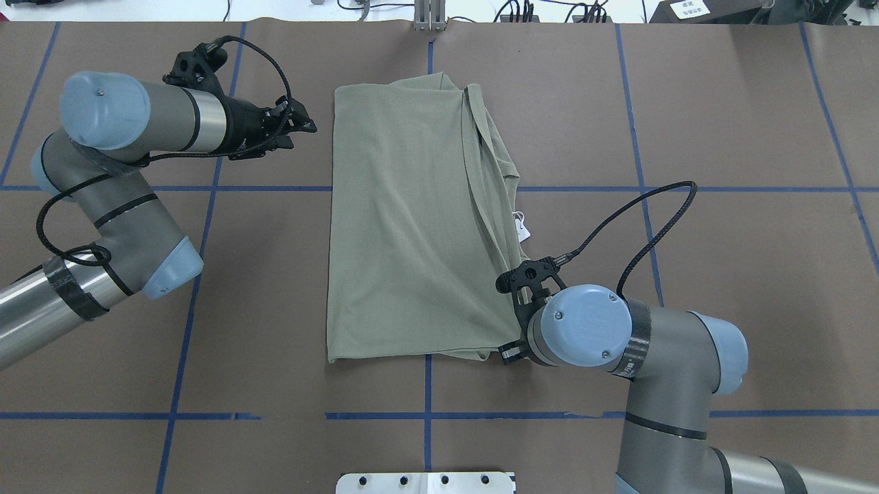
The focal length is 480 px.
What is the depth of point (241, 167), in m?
0.907
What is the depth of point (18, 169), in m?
0.898
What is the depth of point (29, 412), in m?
0.746
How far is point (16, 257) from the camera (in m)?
0.839
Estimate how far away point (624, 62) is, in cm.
100.7
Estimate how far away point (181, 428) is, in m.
0.743
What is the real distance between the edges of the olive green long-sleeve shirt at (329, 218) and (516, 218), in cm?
33.6
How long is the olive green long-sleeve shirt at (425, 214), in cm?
55.8
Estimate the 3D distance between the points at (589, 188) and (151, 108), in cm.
70.7
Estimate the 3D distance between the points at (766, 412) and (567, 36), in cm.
80.3
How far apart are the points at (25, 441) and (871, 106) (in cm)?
163.7
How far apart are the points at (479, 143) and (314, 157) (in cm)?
32.0
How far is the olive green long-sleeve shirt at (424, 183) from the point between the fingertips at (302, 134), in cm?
23.4
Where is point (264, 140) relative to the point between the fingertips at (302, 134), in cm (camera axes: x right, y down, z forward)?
-1.6, 3.7, -12.3
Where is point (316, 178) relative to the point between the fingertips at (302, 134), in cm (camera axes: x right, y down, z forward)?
-1.1, 5.3, 12.8
